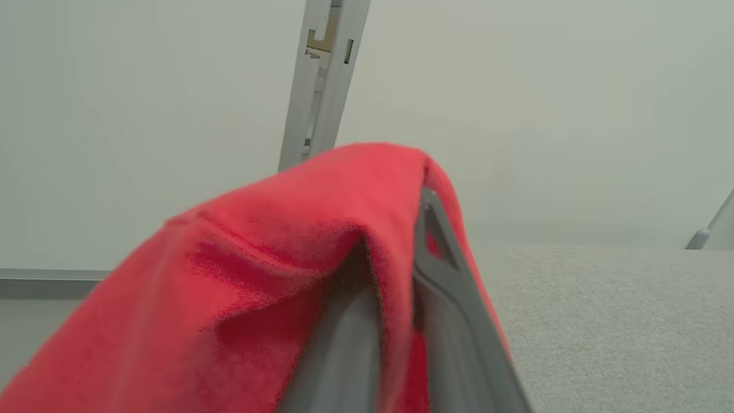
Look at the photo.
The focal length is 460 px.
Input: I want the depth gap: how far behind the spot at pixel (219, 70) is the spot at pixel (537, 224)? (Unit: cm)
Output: 32.4 centimetres
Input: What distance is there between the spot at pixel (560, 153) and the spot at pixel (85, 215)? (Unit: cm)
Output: 79.6 centimetres
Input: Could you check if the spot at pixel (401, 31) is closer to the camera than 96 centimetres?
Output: Yes
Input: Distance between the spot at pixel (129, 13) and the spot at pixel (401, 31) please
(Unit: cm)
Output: 35.1 centimetres
